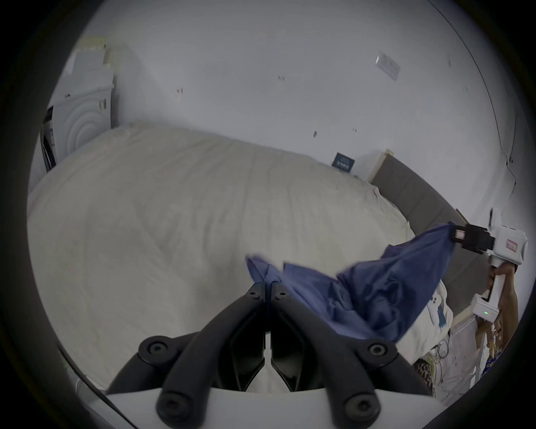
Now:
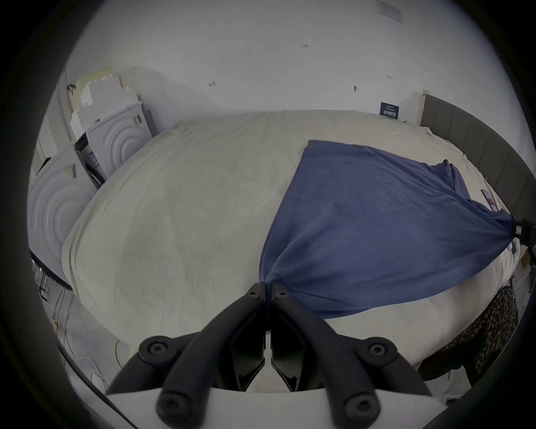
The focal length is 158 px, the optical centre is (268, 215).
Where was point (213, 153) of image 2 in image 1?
[136, 181]
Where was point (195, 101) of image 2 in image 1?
[159, 103]
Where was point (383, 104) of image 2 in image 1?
[338, 155]
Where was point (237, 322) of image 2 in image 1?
on the gripper
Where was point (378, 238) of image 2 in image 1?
hidden
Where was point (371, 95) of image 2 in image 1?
[329, 143]
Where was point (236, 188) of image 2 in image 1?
[134, 237]
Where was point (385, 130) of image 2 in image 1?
[325, 186]
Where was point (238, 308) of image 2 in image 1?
on the gripper
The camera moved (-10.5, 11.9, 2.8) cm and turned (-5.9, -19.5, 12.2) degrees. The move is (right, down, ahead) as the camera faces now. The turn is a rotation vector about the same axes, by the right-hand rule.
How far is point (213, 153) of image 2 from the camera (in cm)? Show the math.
Same point in image 1: (136, 181)
Lens distortion: too large to triangulate
Depth ≈ 44.4 cm
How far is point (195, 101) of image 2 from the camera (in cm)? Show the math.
Same point in image 1: (159, 103)
Lens distortion: too large to triangulate
Depth ≈ 89.1 cm
